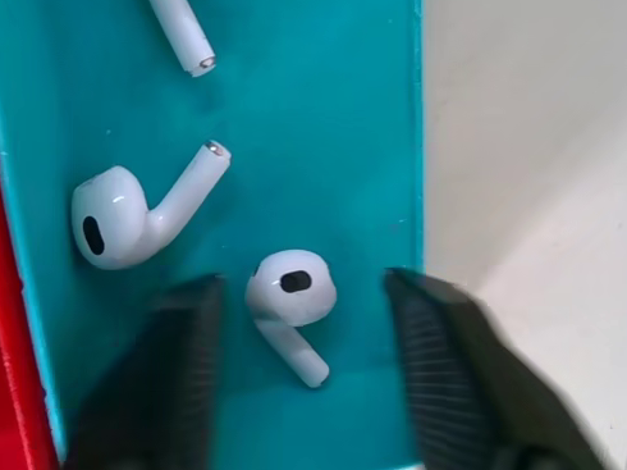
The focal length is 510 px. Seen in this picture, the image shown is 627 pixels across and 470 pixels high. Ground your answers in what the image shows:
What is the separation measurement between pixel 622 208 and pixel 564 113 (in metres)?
0.034

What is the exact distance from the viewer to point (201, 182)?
0.314ft

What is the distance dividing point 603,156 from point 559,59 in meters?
0.029

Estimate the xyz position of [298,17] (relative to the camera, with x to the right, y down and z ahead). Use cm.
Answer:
(-0.3, -4.2, 9.8)

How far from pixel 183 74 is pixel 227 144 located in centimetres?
1.6

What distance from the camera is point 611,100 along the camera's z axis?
12.8 cm

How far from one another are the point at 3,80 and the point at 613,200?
14.0cm

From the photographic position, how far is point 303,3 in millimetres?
97

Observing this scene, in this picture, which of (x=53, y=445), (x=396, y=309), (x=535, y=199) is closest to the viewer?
(x=53, y=445)

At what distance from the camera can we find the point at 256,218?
0.106 meters

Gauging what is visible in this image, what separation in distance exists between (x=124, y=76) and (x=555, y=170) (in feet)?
0.336

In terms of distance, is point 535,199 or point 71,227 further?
point 535,199

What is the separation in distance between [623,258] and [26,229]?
14.7cm

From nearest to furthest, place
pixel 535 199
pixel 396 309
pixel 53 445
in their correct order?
1. pixel 53 445
2. pixel 396 309
3. pixel 535 199

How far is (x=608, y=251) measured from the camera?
0.141 m

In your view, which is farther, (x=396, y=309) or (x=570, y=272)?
(x=570, y=272)

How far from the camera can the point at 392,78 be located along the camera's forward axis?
107 millimetres

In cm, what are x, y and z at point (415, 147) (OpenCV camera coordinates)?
(2.2, -1.9, 11.3)

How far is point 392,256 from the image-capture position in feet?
0.383

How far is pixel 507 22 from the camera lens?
113 mm

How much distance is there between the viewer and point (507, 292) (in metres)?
0.133

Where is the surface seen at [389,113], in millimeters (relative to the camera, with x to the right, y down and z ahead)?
(16, -26, 109)

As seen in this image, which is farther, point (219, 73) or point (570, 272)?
point (570, 272)
